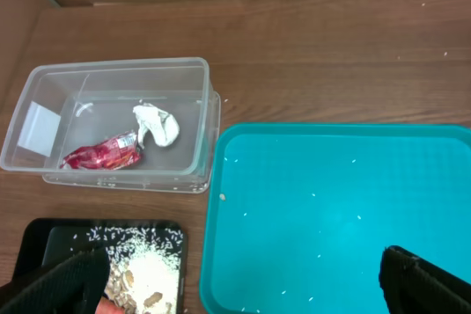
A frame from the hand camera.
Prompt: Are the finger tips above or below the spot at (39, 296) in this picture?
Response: In the picture, the finger tips are above the spot at (39, 296).

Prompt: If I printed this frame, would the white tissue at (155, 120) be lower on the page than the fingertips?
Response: No.

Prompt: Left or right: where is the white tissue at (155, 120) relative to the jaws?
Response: To center on the white tissue at (155, 120), the arm must translate left.

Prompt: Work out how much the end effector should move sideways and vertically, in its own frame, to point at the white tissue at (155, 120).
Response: The sideways and vertical offset from the gripper's axis to the white tissue at (155, 120) is 0.143 m to the left and 0.076 m down.

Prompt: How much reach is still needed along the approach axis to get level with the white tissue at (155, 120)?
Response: The white tissue at (155, 120) lies ahead of the gripper tips, along the gripper axis, by 0.360 m.

